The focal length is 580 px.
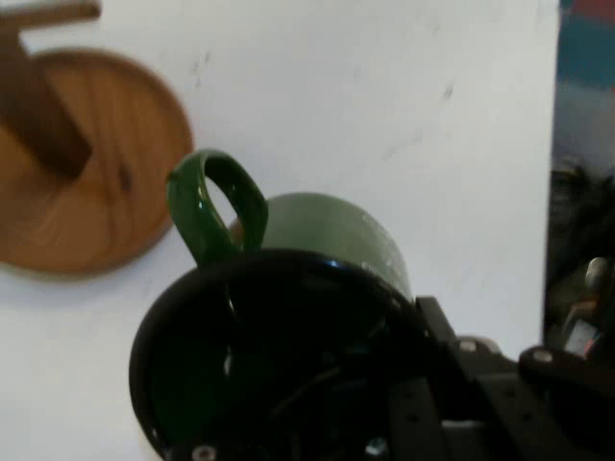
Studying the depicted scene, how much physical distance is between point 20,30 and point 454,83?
276 millimetres

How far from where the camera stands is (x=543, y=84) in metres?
0.399

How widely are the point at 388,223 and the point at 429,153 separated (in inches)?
2.23

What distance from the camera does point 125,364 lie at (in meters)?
0.323

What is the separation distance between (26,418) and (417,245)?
0.781 feet

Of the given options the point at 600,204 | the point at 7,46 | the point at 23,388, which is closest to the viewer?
the point at 7,46

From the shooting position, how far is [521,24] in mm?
417

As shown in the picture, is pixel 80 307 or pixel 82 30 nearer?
pixel 80 307

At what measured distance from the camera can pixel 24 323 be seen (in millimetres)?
327

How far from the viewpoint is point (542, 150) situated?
380mm

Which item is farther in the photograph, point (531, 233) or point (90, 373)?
point (531, 233)

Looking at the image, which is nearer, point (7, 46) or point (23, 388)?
point (7, 46)

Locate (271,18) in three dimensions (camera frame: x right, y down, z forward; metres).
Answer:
(-0.026, -0.148, 0.408)

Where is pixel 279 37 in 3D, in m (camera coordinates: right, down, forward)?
(-0.020, -0.133, 0.403)

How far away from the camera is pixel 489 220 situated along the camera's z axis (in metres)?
0.362

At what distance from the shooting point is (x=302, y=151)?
0.372 meters

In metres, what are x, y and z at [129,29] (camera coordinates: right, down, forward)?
(-0.122, -0.137, 0.398)

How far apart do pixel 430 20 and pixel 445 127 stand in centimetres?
8.6

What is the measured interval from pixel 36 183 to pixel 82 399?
0.125m

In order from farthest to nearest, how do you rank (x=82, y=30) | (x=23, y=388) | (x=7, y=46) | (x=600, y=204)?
(x=600, y=204)
(x=82, y=30)
(x=23, y=388)
(x=7, y=46)

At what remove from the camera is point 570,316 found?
26.78 inches

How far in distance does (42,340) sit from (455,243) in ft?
0.803

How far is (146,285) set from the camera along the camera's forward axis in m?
0.338
